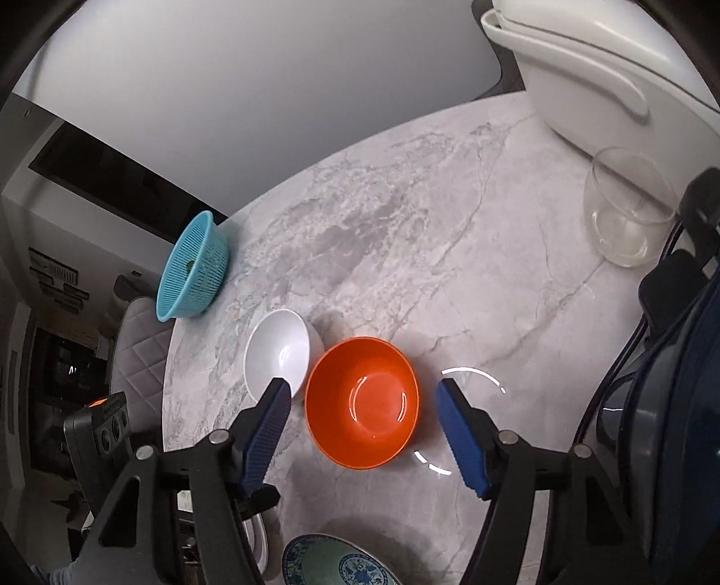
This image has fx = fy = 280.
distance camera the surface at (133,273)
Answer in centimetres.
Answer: Approximately 163.6cm.
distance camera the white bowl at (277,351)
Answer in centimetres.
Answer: Approximately 33.0cm.
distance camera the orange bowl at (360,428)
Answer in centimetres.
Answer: Approximately 24.6cm.
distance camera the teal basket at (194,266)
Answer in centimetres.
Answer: Approximately 41.8cm.
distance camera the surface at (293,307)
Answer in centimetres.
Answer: Approximately 36.6cm.
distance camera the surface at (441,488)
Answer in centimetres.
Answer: Approximately 19.7cm.
